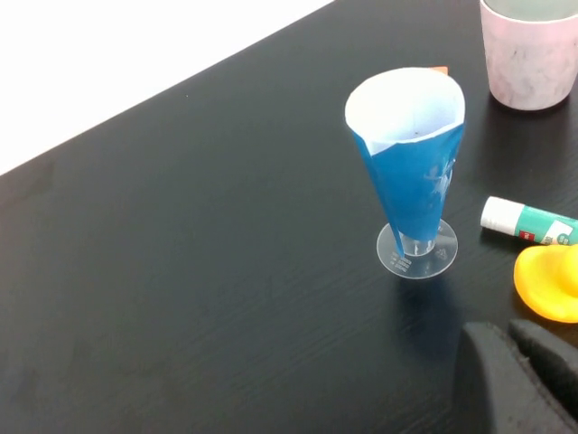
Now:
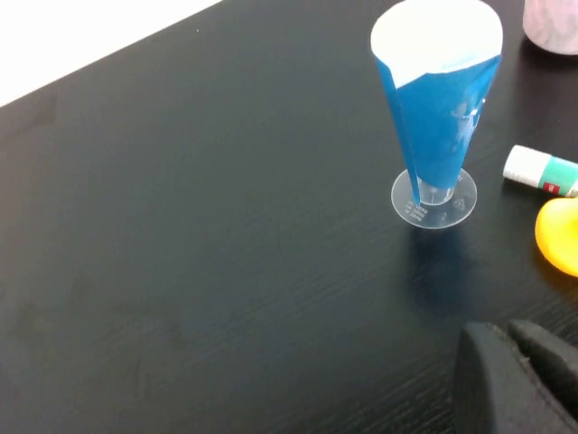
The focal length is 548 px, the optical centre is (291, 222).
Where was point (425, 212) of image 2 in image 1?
[410, 262]
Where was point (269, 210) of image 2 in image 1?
[261, 266]
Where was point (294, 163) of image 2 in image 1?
[284, 220]
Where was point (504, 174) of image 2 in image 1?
[481, 224]
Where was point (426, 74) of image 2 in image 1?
[397, 144]
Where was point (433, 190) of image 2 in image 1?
[415, 242]
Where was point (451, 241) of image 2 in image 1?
[436, 290]
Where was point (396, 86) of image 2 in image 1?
[371, 154]
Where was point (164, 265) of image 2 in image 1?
[162, 325]
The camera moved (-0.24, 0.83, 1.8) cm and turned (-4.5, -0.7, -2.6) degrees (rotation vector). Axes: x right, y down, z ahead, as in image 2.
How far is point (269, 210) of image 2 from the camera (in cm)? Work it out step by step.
Match in image 1: (261, 266)
Lens distortion: small
With the camera's turn undone = (261, 266) rotated by (4.5, 0.7, 2.6) degrees = (267, 222)
Disparity in y = 222 − 210 = 12 px
Pixels from centre = 222 − 222 = 0 px
Depth = (focal length × move down − pixels from centre × move ahead) ÷ disparity = (548 × 0.83 − 0 × 1.8) ÷ 12 = (454.84 − 0) ÷ 12 = 454.84 ÷ 12 = 37.9 cm
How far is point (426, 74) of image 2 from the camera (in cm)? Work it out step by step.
Match in image 1: (397, 144)
Lens distortion: small
With the camera's turn undone = (397, 144) rotated by (4.5, 0.7, 2.6) degrees = (410, 104)
Disparity in y = 104 − 74 = 30 px
Pixels from centre = 104 − 222 = -118 px
Depth = (focal length × move down − pixels from centre × move ahead) ÷ disparity = (548 × 0.83 − (-118) × 1.8) ÷ 30 = (454.84 − (-212.4)) ÷ 30 = 667.24 ÷ 30 = 22.2 cm
